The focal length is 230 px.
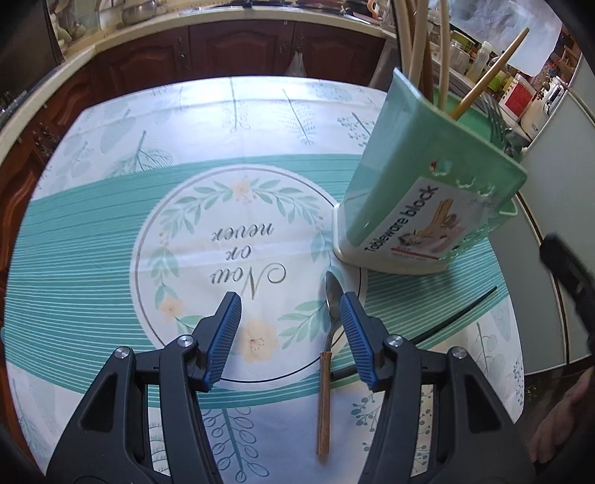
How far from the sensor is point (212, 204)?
0.670 ft

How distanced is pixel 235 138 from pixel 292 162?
79 millimetres

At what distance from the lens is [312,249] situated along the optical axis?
0.194 m

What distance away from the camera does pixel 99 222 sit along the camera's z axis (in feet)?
0.584

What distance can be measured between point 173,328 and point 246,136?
22.3cm

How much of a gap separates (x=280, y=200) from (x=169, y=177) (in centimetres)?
12.4

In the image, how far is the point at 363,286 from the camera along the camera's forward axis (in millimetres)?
182

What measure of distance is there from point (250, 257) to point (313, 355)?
0.302ft

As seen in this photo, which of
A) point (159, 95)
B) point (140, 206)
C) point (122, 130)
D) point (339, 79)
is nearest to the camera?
point (140, 206)

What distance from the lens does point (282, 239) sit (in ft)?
0.641

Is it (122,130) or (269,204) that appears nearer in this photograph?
(269,204)

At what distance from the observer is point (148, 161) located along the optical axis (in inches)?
8.78

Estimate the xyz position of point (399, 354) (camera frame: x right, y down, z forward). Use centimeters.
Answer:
(3.8, 4.3, 6.7)

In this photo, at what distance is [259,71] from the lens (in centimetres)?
67.0

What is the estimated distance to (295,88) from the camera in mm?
339

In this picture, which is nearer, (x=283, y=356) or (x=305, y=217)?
(x=283, y=356)

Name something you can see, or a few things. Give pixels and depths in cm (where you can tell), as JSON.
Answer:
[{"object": "black chopstick", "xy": [457, 313], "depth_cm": 17.7}, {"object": "tablecloth", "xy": [112, 231], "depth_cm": 17.6}, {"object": "green utensil holder", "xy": [420, 179]}, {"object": "wooden-handled spoon", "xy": [327, 357], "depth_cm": 14.4}]

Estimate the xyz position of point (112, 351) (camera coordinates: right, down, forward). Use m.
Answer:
(-0.149, 0.097, 0.126)
